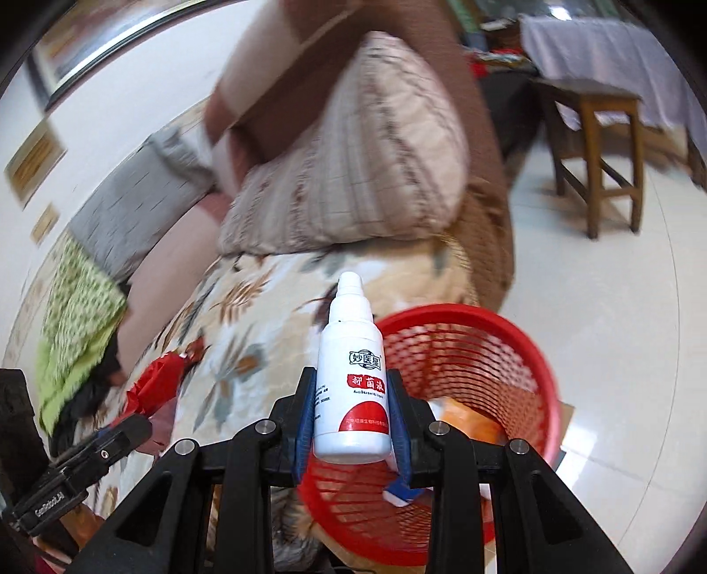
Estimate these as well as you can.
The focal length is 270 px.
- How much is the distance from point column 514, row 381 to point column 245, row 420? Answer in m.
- 0.281 m.
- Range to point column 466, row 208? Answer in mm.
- 334 mm.
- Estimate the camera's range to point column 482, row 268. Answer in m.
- 0.359 m.
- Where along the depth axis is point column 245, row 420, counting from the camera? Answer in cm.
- 28.0 cm.
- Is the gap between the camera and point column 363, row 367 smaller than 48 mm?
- No.
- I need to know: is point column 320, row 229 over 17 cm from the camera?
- Yes.
